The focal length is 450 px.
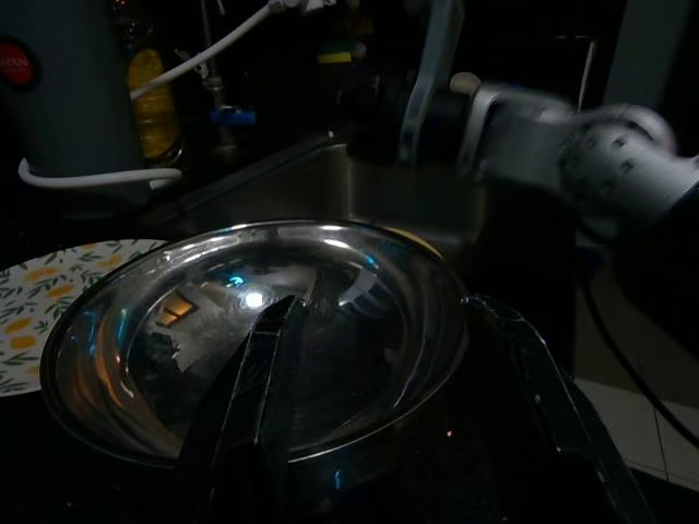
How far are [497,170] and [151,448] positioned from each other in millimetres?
235

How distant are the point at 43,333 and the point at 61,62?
0.265 m

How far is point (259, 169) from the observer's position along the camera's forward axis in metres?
0.687

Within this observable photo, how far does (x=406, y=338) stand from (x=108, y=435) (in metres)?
0.116

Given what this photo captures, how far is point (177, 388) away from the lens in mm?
175

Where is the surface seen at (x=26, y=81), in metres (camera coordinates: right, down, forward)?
(-0.300, -0.159, 0.406)

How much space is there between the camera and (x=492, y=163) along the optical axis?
0.906 ft

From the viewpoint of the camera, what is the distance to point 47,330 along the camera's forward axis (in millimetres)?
300

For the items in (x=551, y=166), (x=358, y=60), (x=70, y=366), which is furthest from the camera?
(x=358, y=60)

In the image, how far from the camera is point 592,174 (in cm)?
23.7

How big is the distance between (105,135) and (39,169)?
0.241 ft

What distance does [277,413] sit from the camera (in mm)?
76

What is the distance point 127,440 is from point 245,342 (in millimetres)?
85

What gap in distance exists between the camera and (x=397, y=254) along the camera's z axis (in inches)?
9.39

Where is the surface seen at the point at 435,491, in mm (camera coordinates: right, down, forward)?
(36, 104, 192)

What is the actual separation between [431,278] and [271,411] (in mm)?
147

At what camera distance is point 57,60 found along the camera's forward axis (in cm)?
40.7

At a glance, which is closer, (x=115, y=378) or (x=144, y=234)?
(x=115, y=378)

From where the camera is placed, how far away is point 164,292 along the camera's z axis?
225mm

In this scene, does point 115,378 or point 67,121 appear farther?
point 67,121

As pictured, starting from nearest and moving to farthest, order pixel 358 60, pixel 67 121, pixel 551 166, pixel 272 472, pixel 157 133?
pixel 272 472
pixel 551 166
pixel 67 121
pixel 157 133
pixel 358 60

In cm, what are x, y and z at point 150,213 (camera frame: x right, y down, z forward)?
(-23.4, -4.8, 50.9)

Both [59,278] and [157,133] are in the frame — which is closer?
[59,278]
